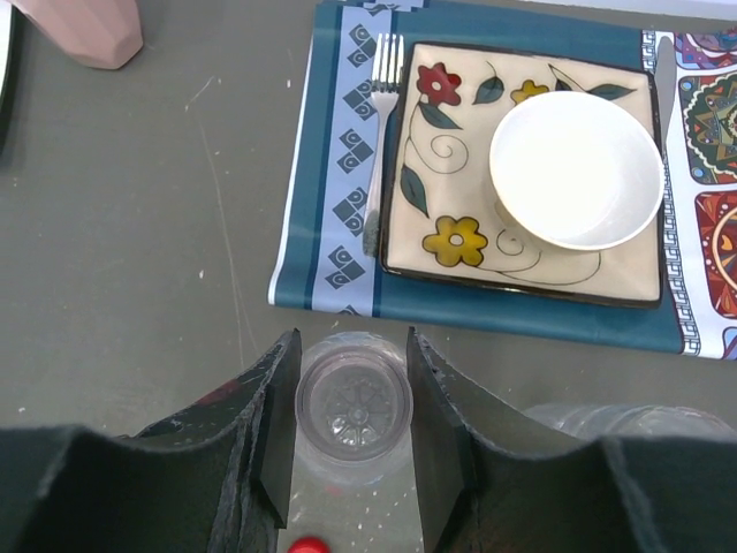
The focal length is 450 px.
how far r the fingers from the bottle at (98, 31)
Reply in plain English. Around 369mm, I'd say.
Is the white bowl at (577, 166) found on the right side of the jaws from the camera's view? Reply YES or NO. YES
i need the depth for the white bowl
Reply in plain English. The white bowl sits about 322mm away.
